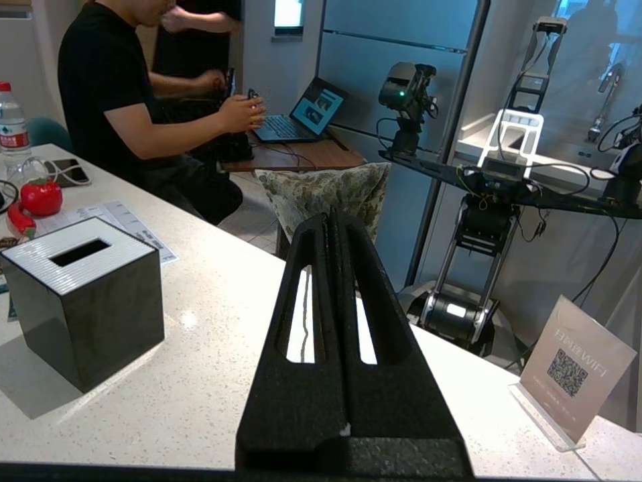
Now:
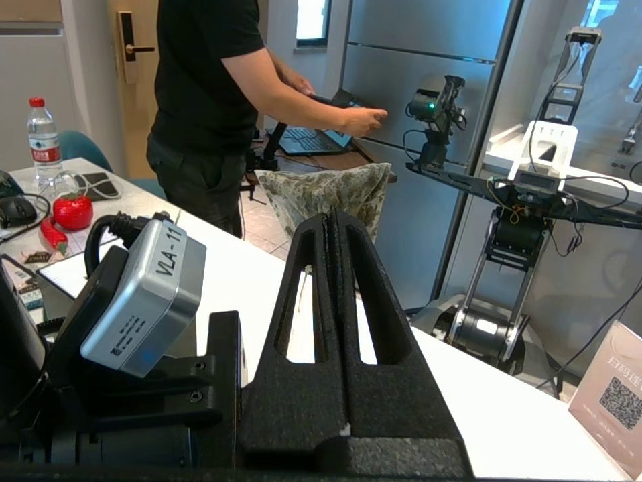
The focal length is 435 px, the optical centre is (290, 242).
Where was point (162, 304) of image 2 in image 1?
moved
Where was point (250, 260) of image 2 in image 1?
[220, 244]
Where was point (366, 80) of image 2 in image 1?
[341, 68]
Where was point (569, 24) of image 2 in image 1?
[538, 15]
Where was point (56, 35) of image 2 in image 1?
[24, 18]
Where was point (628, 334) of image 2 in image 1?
[572, 307]
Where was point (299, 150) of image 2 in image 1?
[274, 138]
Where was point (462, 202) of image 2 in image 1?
[436, 189]
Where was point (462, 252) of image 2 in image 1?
[435, 239]
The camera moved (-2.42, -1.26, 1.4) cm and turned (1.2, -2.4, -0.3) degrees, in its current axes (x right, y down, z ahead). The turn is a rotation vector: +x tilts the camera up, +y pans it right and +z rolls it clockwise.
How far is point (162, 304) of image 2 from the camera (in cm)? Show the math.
Same point in image 1: it moved, so can't triangulate
Depth: about 15.6 cm
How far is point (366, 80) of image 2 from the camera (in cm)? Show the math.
Same point in image 1: (341, 68)
Lens distortion: small
With the camera's turn undone = (341, 68) rotated by (-1.2, 2.4, 0.3) degrees = (360, 78)
Parallax in x = 360 - 366 = -6 px, too small to triangulate
Depth: about 181.4 cm
